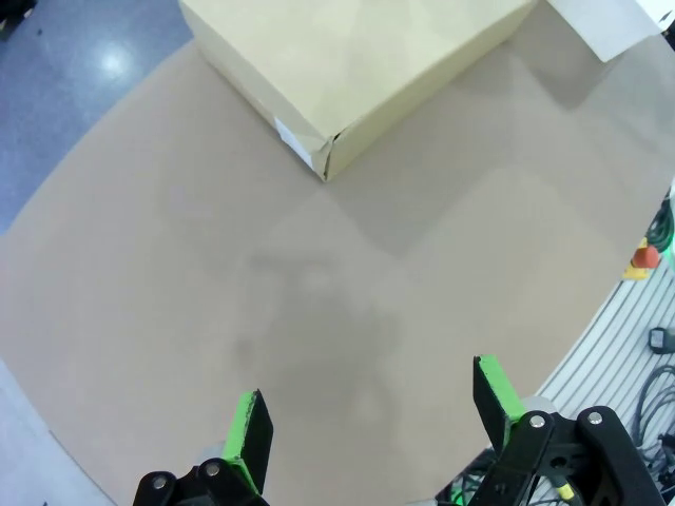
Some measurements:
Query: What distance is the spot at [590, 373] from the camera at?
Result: 55.3 centimetres
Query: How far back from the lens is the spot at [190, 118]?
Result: 38.9 centimetres
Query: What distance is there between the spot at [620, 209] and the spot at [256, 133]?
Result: 48.6 centimetres
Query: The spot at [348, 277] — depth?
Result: 39.5 centimetres
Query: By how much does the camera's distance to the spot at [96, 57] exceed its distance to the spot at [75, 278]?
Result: 90.6 centimetres
